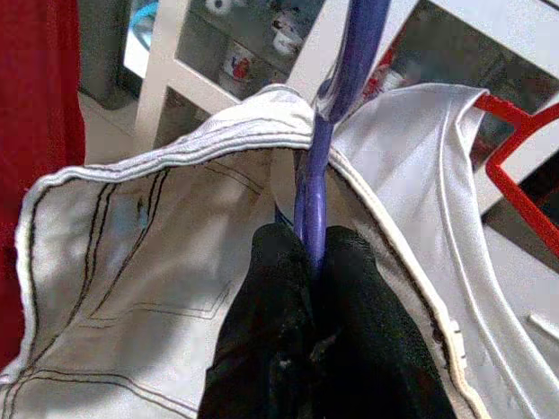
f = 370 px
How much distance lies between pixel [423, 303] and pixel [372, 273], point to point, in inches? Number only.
0.9
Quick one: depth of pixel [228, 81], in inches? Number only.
33.9
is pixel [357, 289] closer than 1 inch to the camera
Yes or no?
no
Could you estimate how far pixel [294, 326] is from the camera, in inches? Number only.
2.3
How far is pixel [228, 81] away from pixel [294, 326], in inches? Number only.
34.4
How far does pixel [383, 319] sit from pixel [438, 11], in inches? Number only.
23.3
